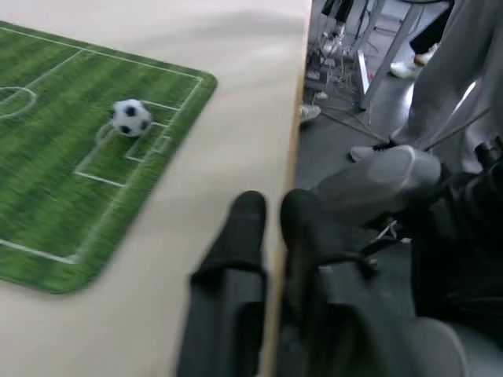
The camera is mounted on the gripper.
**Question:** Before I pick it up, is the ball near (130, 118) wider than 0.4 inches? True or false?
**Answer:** true

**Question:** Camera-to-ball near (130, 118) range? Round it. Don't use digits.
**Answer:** seven inches

